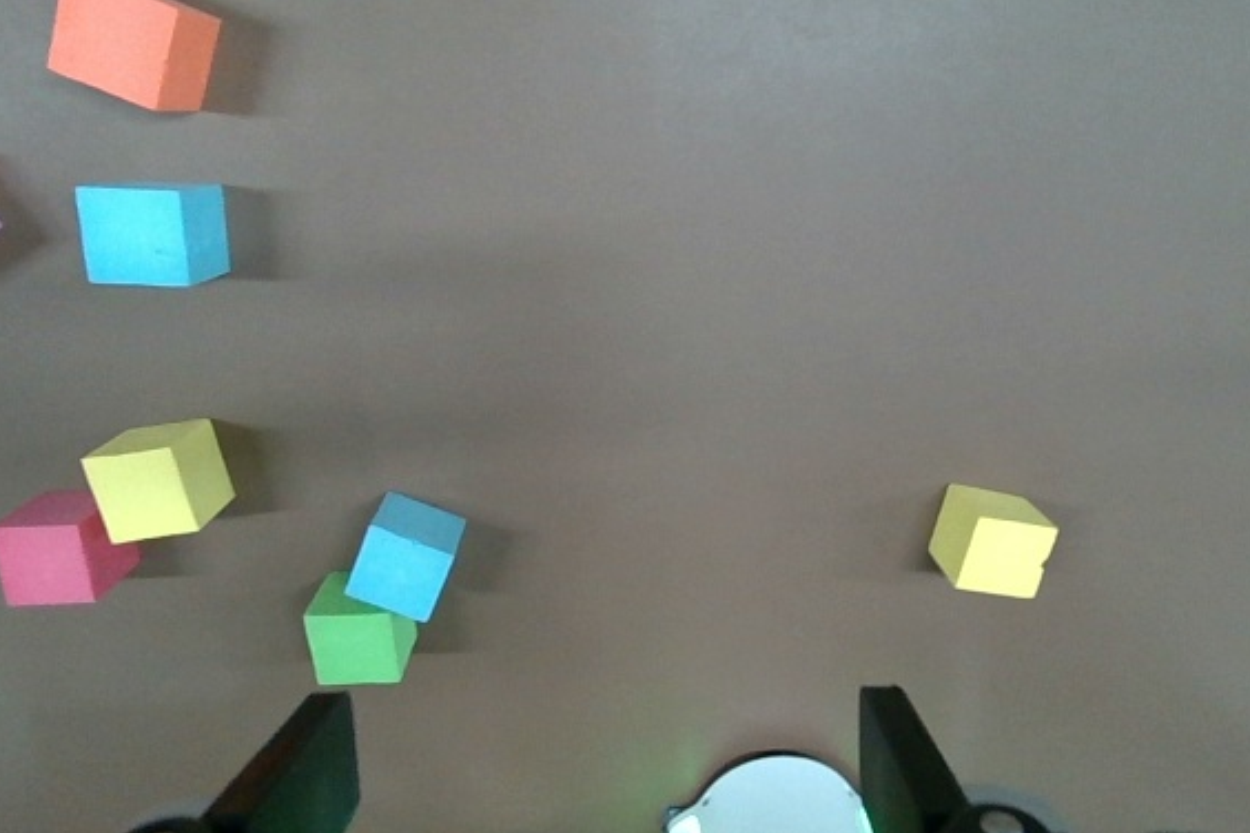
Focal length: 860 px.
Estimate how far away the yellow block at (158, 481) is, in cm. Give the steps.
True size ≈ 7.7 cm
Edge pixels: (141, 429), (176, 532)
Size in the image = √((176 - 141)² + (532 - 429)²) = 109 px
Distance from the camera = focal length · true size / size in the image = 860 · 7.7 / 109 = 60.8 cm
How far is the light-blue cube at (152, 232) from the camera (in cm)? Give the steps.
True size ≈ 6.0 cm
Edge pixels: (152, 184), (152, 284)
Size in the image = 284 - 184 = 100 px
Distance from the camera = focal length · true size / size in the image = 860 · 6.0 / 100 = 51.6 cm
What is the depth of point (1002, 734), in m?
0.742
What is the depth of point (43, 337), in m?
0.593
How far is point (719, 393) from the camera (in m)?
0.630
